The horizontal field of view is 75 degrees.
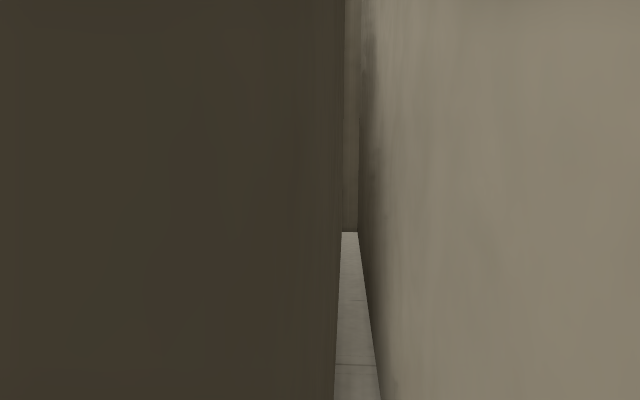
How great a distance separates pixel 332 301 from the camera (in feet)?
4.458

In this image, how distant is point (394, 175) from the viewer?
140.6 centimetres

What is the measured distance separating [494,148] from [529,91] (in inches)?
3.77

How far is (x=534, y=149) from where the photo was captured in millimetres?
365

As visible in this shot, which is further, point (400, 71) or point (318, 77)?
point (400, 71)

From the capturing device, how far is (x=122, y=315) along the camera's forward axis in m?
0.068

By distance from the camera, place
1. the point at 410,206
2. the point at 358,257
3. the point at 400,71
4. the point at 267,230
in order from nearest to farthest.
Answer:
the point at 267,230 < the point at 410,206 < the point at 400,71 < the point at 358,257

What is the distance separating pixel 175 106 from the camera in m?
0.088

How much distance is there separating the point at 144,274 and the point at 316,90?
44.7cm

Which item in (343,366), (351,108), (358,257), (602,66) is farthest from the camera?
(351,108)

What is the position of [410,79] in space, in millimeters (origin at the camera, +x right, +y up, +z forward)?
(234, 312, 1084)

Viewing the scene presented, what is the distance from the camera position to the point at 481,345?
0.497 m

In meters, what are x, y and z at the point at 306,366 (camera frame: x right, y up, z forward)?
(-0.013, -0.166, 0.418)

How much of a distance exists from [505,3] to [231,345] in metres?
0.452

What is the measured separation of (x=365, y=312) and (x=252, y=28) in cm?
271.9

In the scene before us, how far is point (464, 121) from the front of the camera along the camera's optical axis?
0.583m

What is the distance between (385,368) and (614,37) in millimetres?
1542

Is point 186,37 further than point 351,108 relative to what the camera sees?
No

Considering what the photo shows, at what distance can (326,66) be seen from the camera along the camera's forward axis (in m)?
0.731

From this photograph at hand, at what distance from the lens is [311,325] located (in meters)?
0.475

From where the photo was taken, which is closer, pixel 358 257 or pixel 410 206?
pixel 410 206

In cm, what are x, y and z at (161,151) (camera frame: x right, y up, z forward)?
(-3.1, 0.9, 8.2)

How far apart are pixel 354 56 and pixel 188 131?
539.4cm
